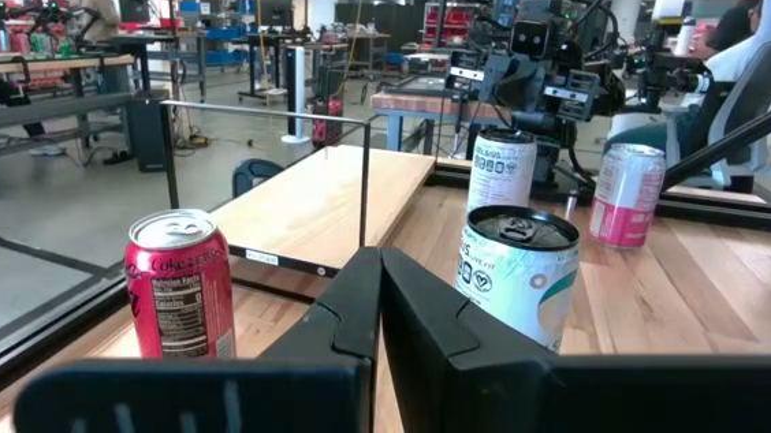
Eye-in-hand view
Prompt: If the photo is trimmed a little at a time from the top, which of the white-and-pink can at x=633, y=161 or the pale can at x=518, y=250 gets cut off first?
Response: The white-and-pink can.

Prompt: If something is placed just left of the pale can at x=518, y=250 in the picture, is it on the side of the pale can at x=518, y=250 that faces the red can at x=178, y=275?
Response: Yes.

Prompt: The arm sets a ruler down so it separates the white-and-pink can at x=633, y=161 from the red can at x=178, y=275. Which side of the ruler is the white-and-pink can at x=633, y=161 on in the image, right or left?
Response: Right.

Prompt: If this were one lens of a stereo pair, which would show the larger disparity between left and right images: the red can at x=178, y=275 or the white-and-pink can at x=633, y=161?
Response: The red can.

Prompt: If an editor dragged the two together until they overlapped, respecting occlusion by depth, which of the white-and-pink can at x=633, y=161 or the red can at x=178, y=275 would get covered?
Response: The white-and-pink can.

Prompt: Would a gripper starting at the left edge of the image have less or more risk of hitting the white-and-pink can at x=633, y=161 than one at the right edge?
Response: Less.

